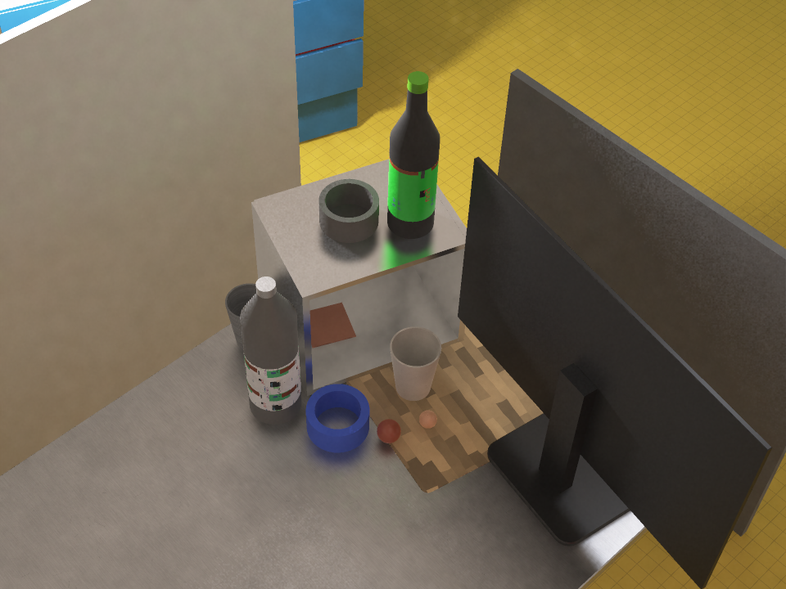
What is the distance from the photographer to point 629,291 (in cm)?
247.5

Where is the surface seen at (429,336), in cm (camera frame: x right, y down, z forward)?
(6.1, 7.0, 206.0)

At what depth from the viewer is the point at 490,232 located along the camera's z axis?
6.107 feet

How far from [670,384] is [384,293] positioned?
2.412 ft

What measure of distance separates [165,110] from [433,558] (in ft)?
3.114

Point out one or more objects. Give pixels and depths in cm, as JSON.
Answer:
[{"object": "ball", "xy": [388, 431], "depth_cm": 201.6}, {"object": "cup", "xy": [414, 353], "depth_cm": 210.0}]

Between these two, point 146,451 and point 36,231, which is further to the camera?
point 36,231

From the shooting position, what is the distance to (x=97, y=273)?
2.395 m

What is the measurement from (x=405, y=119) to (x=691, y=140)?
5.894 ft

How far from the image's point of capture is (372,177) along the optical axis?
2069 mm

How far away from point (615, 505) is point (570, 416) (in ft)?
0.731

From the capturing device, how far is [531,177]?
252.0cm

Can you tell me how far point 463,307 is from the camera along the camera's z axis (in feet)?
6.735

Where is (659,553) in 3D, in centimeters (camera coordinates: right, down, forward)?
(56.0, 54.5, 260.4)

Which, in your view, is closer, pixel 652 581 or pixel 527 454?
pixel 527 454

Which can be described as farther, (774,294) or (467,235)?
(774,294)

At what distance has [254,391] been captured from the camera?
2.010 metres

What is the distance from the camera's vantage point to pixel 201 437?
204.5 cm
